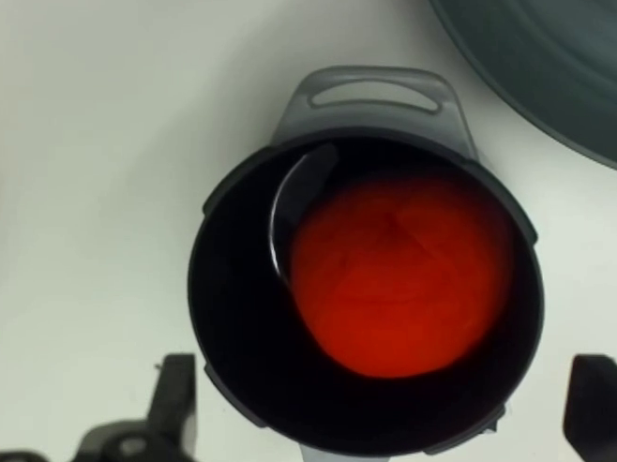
Input: Cropping away the half of the image with the grey handle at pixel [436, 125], which half would be kept, left or right?
Output: left
Input: With sorted(objs, key=lambda o: -o.x), would the red toy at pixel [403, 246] appear before or after a detection at the image's centre column?
Output: before
Input: Does the grey handle appear somewhere other than right of the photo's centre?
Output: no
